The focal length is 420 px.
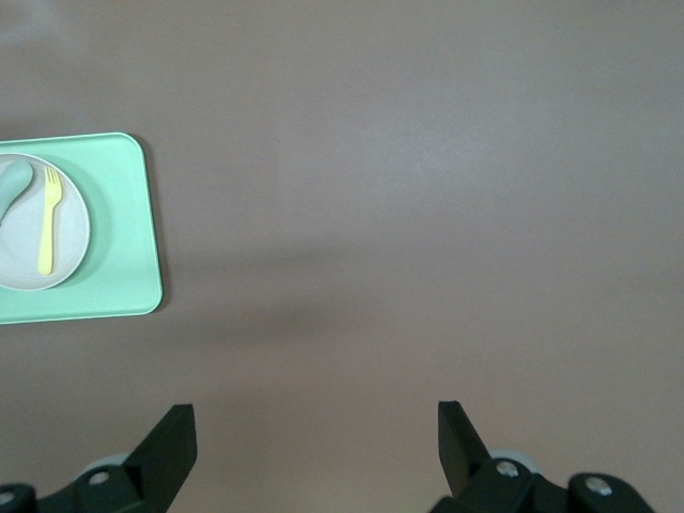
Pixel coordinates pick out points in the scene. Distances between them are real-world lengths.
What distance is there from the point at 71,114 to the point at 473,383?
0.716m

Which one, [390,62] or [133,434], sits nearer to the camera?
[390,62]

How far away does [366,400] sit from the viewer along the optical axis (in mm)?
644

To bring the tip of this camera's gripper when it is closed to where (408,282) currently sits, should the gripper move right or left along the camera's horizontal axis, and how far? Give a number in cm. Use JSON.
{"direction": "right", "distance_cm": 10.6}

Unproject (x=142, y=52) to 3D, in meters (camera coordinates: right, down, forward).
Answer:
(-0.283, -0.288, 0.574)

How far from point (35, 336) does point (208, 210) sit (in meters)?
0.345

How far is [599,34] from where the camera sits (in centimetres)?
55.6

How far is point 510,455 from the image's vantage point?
0.647 metres

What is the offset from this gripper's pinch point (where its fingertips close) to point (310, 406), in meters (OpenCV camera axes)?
(-0.043, 0.173, 0.484)

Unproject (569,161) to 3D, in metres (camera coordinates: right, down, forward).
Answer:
(0.318, -0.137, 0.583)

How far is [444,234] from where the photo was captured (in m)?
0.602

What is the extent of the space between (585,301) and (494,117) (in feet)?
0.999

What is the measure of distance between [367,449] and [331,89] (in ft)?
1.803

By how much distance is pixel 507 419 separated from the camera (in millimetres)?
644

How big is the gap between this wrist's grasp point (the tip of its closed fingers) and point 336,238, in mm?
452

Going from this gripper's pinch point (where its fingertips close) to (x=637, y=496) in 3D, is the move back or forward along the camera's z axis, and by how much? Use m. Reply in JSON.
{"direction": "back", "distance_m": 0.071}

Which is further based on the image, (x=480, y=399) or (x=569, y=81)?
(x=480, y=399)

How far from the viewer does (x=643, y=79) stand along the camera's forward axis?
56.4 centimetres

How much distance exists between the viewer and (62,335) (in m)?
0.639

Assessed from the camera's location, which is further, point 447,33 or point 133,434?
point 133,434

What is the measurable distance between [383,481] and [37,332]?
59.4 cm

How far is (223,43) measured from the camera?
56.9cm

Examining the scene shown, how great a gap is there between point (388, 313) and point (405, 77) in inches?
13.32

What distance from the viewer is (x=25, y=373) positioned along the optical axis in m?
0.650

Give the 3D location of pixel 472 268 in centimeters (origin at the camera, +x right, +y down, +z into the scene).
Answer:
(18.9, 1.6, 60.9)
